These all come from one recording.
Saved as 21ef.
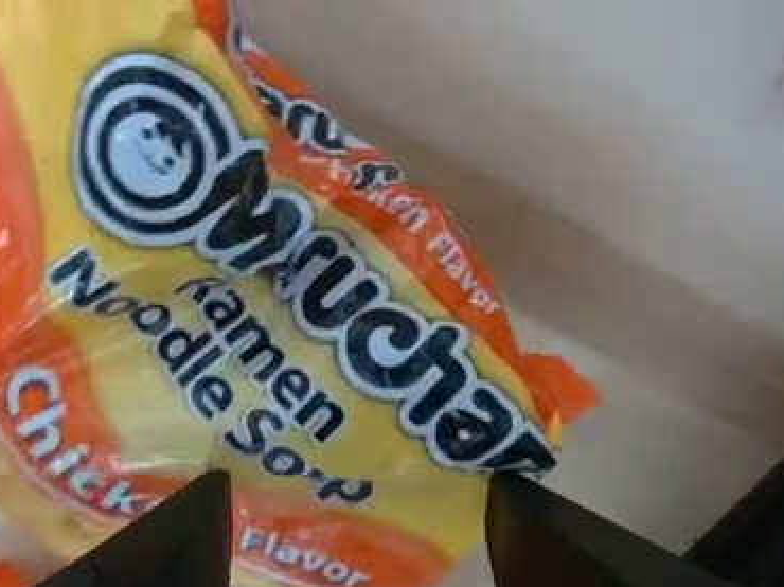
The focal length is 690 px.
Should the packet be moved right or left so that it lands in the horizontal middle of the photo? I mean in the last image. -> right
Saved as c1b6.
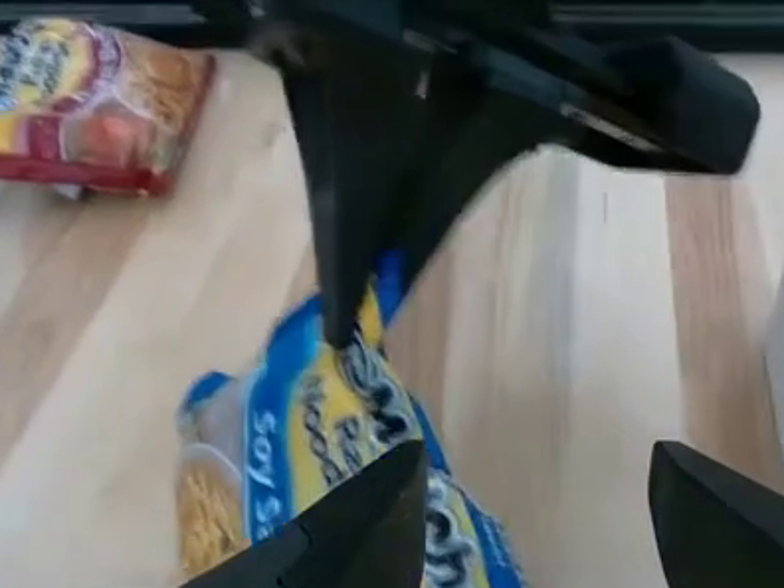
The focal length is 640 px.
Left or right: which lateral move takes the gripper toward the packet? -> left
